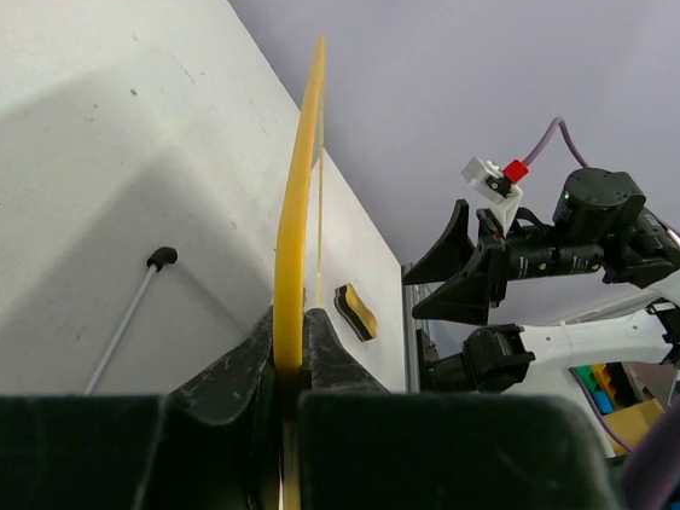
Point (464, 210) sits 554 mm from the camera.
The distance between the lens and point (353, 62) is 767 mm.
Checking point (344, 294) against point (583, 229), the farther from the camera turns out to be point (344, 294).
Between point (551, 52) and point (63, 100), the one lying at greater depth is point (551, 52).
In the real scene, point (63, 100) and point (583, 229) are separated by 464 mm, point to point.
